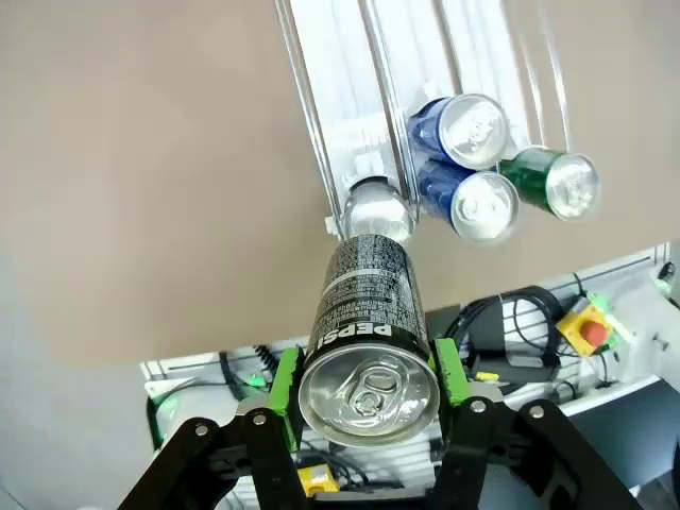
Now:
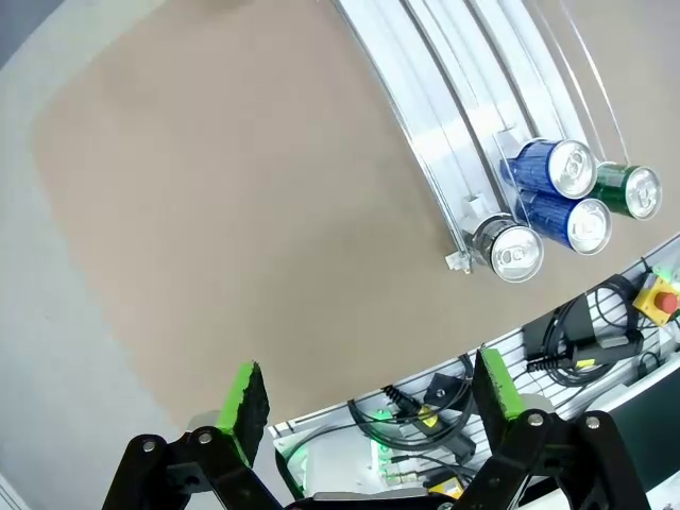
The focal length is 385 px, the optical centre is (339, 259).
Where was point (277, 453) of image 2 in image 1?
[149, 398]
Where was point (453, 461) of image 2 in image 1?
[325, 447]
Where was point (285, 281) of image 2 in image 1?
[150, 210]
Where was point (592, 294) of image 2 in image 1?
[510, 304]
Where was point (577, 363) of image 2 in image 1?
[477, 375]
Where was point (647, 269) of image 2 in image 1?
[581, 292]
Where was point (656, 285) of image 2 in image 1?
[586, 311]
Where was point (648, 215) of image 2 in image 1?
[576, 217]
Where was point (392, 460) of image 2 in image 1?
hidden
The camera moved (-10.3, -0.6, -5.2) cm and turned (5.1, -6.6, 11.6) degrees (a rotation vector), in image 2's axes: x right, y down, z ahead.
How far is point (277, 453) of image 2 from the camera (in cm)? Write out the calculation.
Match in image 1: (149, 398)
Lens distortion: too large to triangulate
Estimated depth ~ 71.0 cm
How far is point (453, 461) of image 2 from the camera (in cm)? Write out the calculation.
Match in image 1: (325, 447)
Lens distortion: too large to triangulate
Estimated depth ~ 68.1 cm
